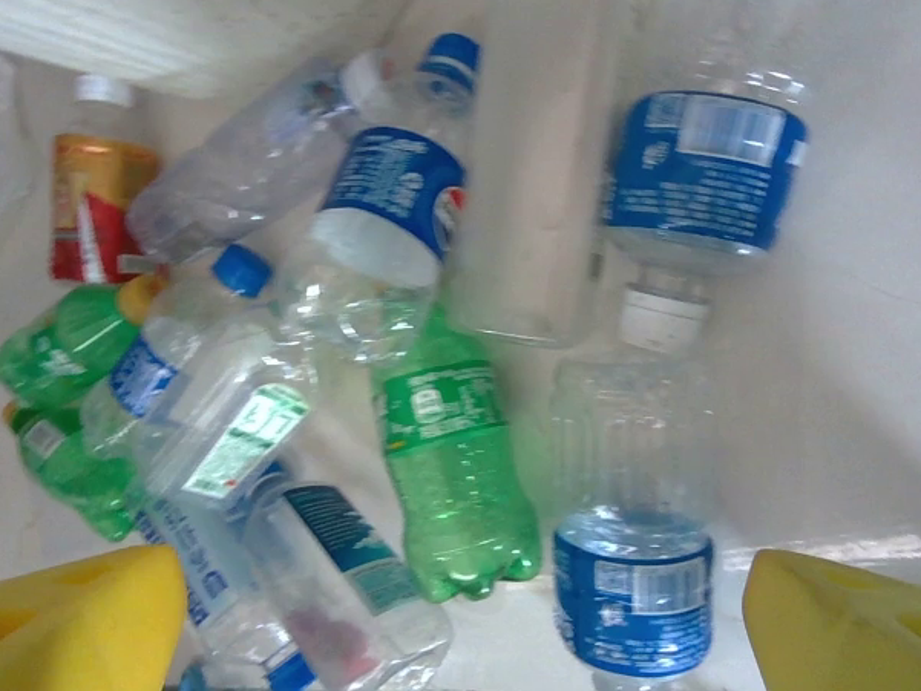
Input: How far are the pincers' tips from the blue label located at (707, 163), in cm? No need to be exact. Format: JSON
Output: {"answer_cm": 16}
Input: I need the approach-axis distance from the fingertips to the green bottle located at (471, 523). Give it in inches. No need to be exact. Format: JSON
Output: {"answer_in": 5}
